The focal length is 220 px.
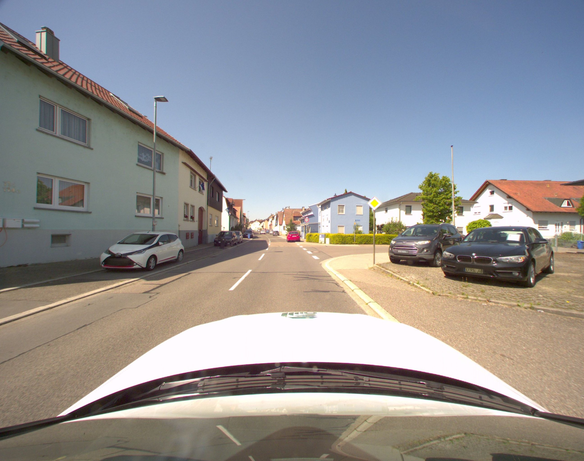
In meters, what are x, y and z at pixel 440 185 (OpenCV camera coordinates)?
(9.91, -2.96, 14.97)

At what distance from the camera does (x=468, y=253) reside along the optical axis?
551 centimetres

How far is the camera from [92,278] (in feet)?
22.0

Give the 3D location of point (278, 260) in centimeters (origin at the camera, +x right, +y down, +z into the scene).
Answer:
(-91, 161, 1131)

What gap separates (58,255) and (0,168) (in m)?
3.40

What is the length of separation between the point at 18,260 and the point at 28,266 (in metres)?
0.45

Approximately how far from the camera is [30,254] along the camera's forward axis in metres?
7.94

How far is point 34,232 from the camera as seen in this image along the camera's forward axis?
26.4 ft

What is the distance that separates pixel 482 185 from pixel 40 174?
166ft

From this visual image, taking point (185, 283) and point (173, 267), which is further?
point (173, 267)

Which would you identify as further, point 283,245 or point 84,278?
point 283,245

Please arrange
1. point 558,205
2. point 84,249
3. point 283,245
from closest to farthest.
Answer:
point 84,249 < point 283,245 < point 558,205

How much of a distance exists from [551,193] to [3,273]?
55053 millimetres

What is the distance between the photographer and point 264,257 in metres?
12.8

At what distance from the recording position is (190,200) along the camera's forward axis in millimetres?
18371

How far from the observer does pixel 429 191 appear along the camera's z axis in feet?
50.9

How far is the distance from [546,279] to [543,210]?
36.0 m

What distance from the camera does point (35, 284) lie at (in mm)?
5942

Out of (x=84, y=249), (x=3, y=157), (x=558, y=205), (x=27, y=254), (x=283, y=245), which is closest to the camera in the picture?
(x=3, y=157)

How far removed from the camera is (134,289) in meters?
5.85

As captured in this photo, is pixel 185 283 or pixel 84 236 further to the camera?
pixel 84 236

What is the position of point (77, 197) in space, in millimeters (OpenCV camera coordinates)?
(-9851, -1416, 9842)

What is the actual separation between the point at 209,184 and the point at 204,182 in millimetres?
1129
